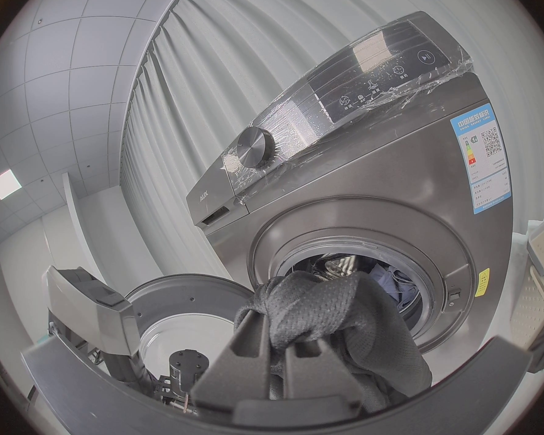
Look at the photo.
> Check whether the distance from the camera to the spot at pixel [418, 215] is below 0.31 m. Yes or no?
Yes.
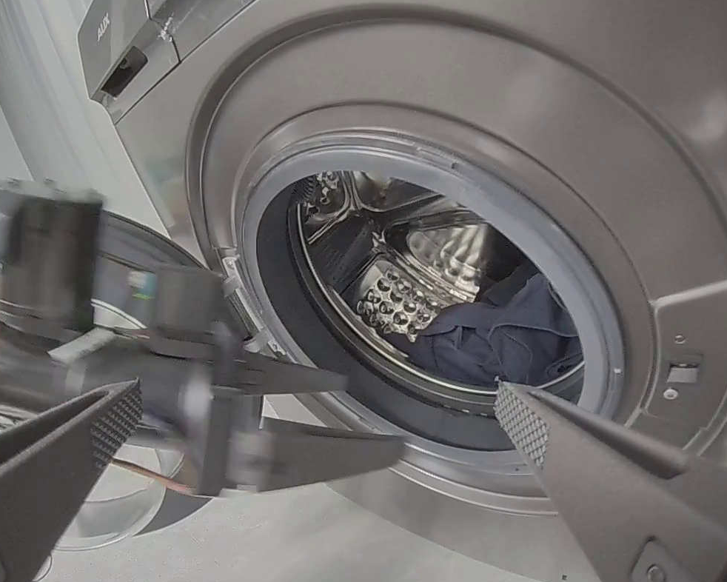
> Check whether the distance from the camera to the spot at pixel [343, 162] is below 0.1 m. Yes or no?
No.
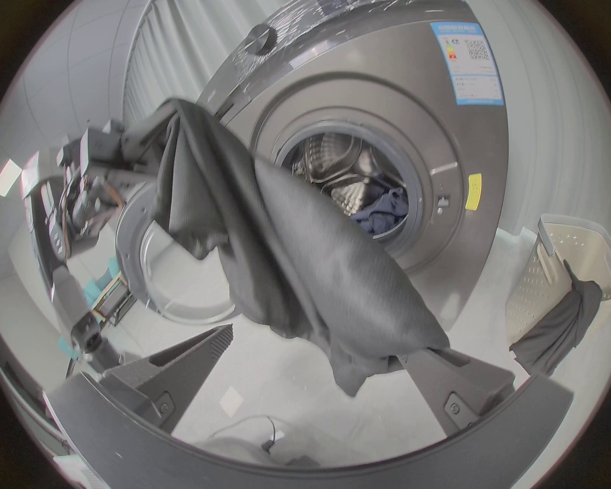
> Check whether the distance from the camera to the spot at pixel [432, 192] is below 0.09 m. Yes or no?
No.
